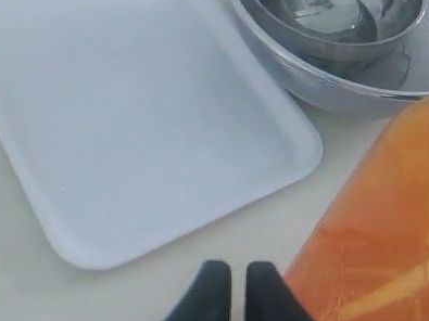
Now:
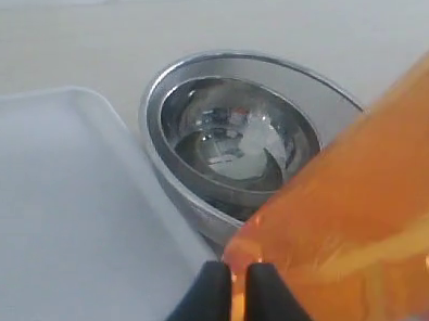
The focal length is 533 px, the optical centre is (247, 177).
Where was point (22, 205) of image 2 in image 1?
[109, 67]
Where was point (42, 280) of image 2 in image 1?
[137, 140]
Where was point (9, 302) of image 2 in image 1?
[108, 160]
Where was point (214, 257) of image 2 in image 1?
[303, 117]
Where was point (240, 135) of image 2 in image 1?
out of view
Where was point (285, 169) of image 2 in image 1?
[380, 20]
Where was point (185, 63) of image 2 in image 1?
out of view
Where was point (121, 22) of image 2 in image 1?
out of view
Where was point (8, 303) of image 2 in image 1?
[107, 161]
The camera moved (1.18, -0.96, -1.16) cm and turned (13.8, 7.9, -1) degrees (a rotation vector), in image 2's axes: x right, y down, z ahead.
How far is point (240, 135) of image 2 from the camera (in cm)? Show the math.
Match in image 1: out of view, so can't triangulate
Depth ≈ 45.1 cm
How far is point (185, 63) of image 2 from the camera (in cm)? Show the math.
Match in image 1: out of view, so can't triangulate
Depth ≈ 46.1 cm
